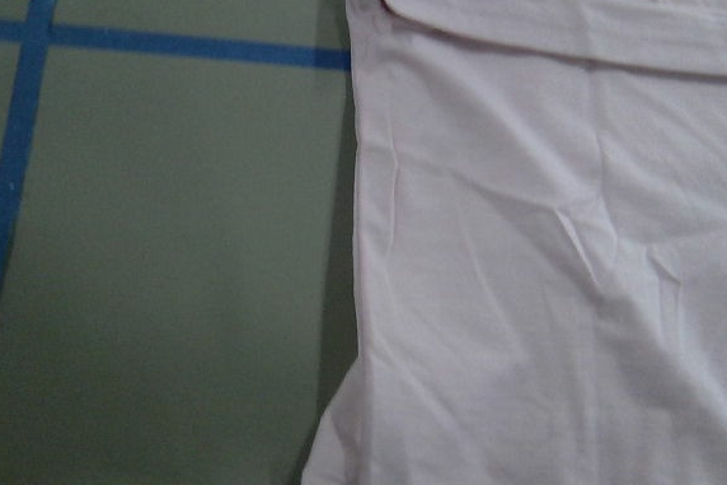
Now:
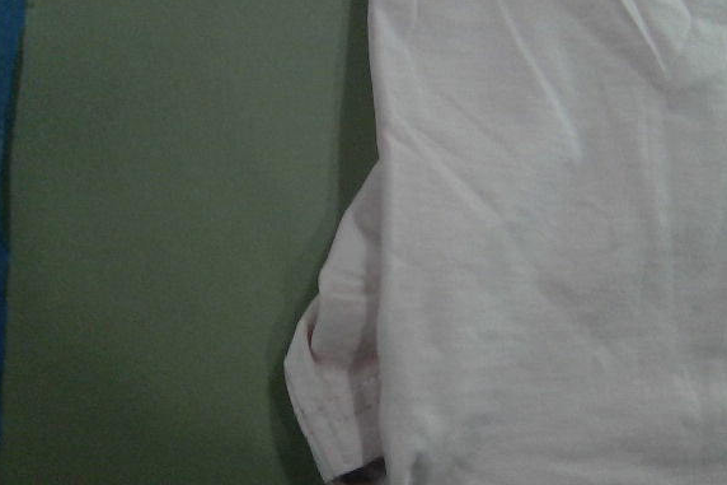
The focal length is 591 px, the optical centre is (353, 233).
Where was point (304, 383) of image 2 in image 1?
out of view
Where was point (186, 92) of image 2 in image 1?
[152, 280]
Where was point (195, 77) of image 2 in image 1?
[161, 267]
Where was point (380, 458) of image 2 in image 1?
out of view
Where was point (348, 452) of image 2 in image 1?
out of view
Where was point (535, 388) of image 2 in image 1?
out of view
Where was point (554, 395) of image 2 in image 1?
out of view
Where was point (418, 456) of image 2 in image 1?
out of view
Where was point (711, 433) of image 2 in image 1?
out of view
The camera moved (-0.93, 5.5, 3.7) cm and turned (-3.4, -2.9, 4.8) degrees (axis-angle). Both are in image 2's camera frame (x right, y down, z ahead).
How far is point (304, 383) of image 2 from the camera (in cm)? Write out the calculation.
Match in image 1: out of view, so can't triangulate
Depth by eye: about 17.0 cm
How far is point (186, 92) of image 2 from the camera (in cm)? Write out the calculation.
Match in image 1: (152, 280)
Lens distortion: small
With the camera's turn undone = (152, 280) rotated by (3.4, 2.9, -4.8) degrees = (189, 259)
Shift in y = 259 - 92 = 167 px
Pixels from centre = 259 - 233 = 26 px
Depth = (focal length * move down - pixels from centre * move ahead) / shift = (591 * 5.5 - 26 * 3.7) / 167 = (3250.5 - 96.2) / 167 = 3154.3 / 167 = 18.9 cm
